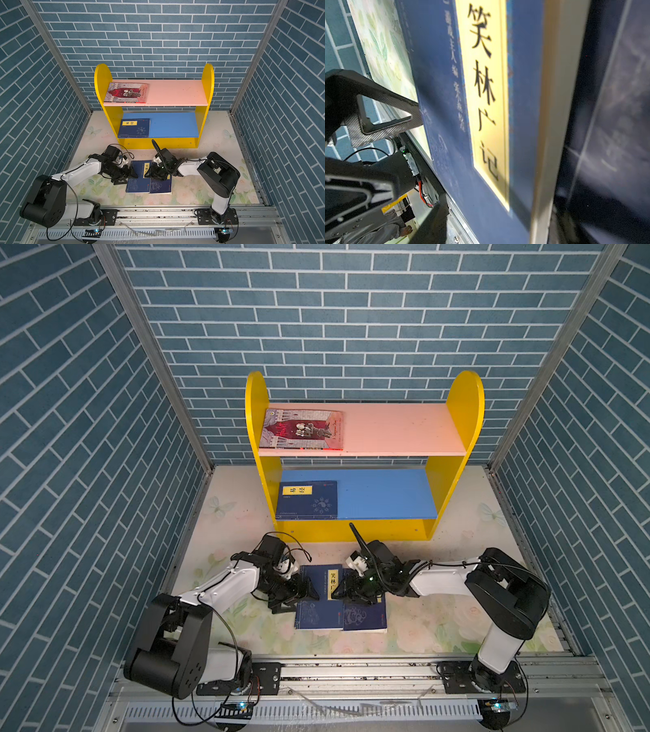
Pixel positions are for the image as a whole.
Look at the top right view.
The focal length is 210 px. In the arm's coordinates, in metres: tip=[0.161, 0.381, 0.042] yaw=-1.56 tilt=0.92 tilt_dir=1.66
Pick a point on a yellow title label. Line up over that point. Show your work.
Yellow title label: at (479, 77)
Spot straight below the gripper: (503, 205)
Error right in the picture ≈ -0.014 m
Error up in the picture ≈ 0.056 m
Picture right, in the arm's axes = (cos(yaw), sin(yaw)) = (cos(-1.56), sin(-1.56)) = (0.011, -1.000)
Picture up, in the arm's axes = (-sin(yaw), cos(yaw)) = (1.000, 0.011)
Move = error right · picture right + error up · picture up = -0.014 · (0.011, -1.000) + 0.056 · (1.000, 0.011) = (0.056, 0.015) m
New position = tip + move = (0.161, 0.381) + (0.056, 0.015) = (0.217, 0.396) m
Distance to move = √(0.056² + 0.015²) = 0.058 m
Lined up already (within 0.02 m)? 0.058 ≥ 0.02, so no
